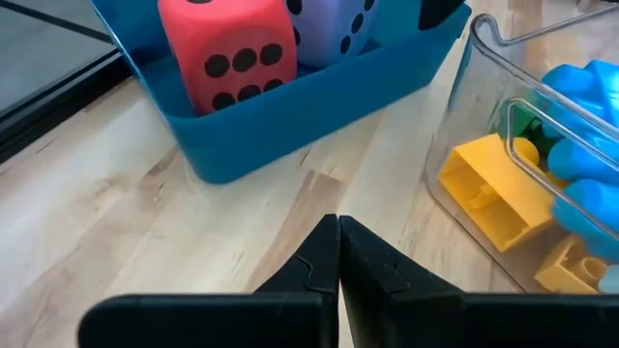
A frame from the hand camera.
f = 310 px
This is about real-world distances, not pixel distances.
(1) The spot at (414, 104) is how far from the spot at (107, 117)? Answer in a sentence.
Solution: The actual distance between the spot at (107, 117) and the spot at (414, 104) is close to 10.2 in.
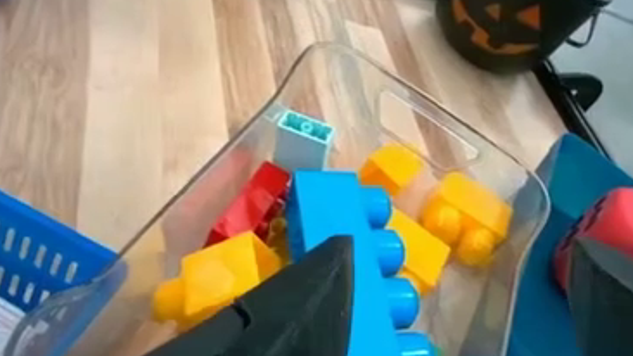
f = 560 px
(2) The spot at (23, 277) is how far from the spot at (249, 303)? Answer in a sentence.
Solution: The actual distance between the spot at (249, 303) and the spot at (23, 277) is close to 8.9 in.
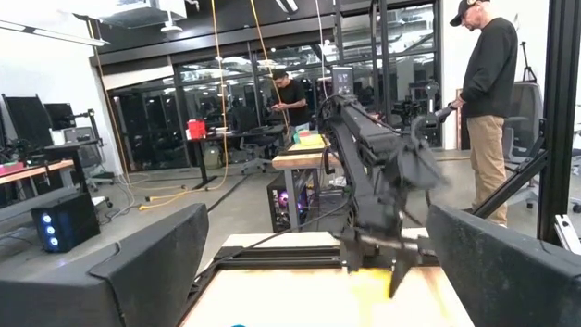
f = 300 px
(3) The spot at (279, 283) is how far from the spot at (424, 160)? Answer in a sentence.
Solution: The actual distance between the spot at (424, 160) and the spot at (279, 283) is close to 16.2 in.
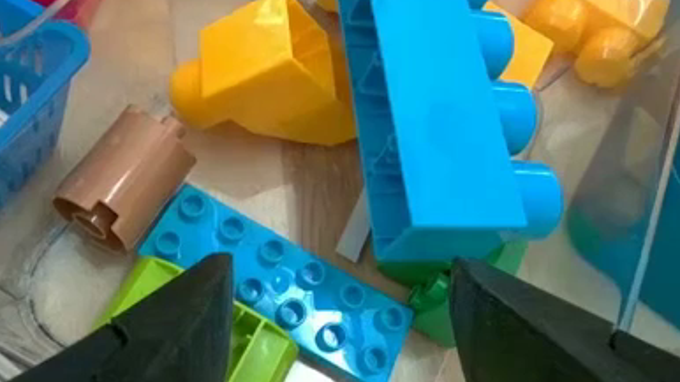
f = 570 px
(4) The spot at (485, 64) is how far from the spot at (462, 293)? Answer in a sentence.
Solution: The actual distance between the spot at (462, 293) and the spot at (485, 64) is close to 5.2 in.
